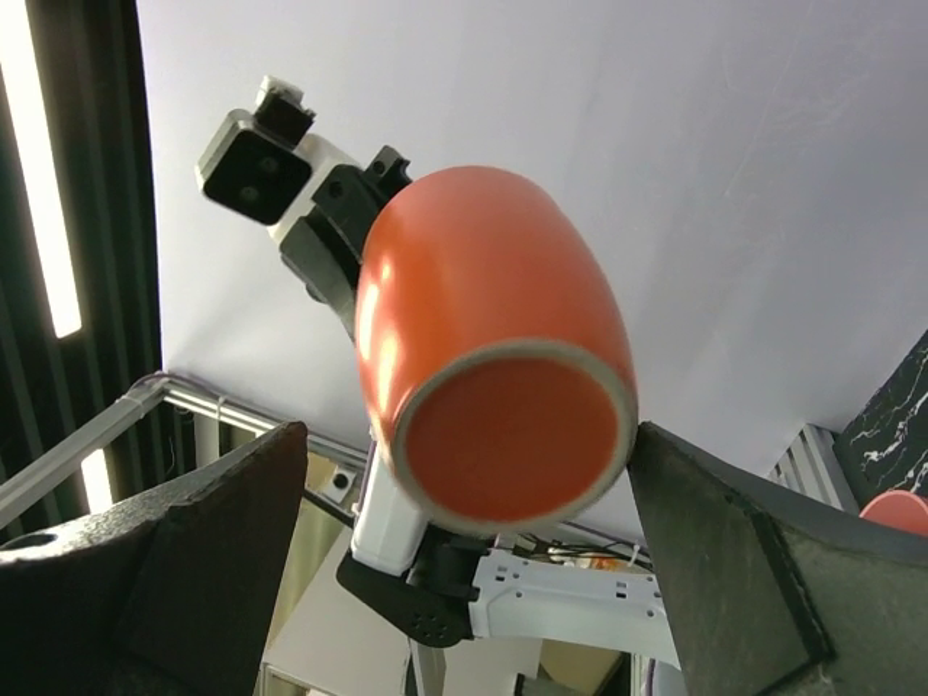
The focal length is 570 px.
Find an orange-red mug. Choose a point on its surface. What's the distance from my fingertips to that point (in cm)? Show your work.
Where the fingertips would meet: at (462, 428), depth ≈ 14.9 cm
Orange-red mug: at (495, 355), depth ≈ 11.6 cm
Ahead = object depth - fingertip depth = 11.6 - 14.9 = -3.3 cm
Right of the fingertips ≈ 0.7 cm
Down from the fingertips ≈ -1.9 cm
Distance = sqrt(ahead^2 + right^2 + down^2) = sqrt((-3.3)^2 + 0.7^2 + (-1.9)^2) = 3.9 cm
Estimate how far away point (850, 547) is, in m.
0.066
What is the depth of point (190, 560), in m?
0.088
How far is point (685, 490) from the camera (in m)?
0.108
